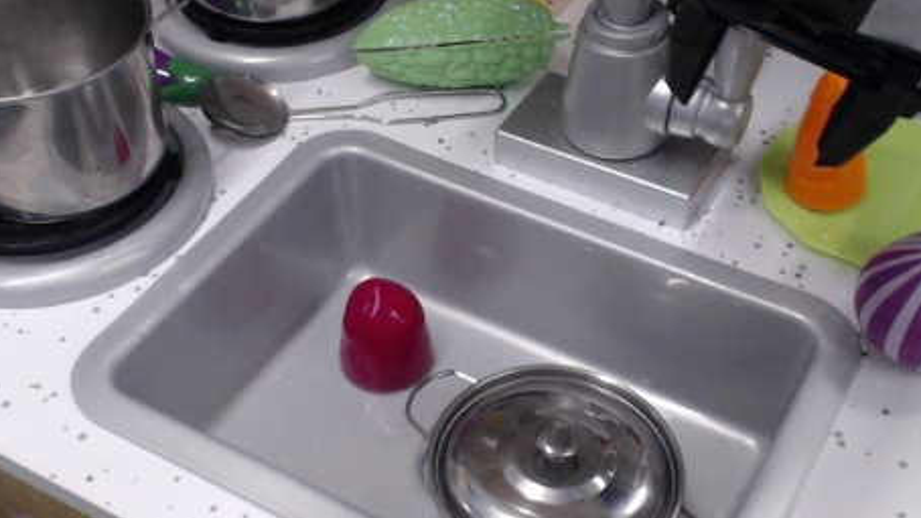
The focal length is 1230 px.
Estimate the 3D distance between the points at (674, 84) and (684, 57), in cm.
1.6
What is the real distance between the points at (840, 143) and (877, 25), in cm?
5.0
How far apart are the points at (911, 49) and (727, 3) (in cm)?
6.1
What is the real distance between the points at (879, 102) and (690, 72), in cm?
6.6
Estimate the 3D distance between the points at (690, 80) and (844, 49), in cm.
5.5
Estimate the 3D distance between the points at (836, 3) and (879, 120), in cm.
4.8
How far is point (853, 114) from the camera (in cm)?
41.0
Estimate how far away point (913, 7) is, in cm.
39.3
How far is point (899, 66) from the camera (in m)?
0.396
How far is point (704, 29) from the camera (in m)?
0.411
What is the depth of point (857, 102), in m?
0.405
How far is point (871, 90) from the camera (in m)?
0.398
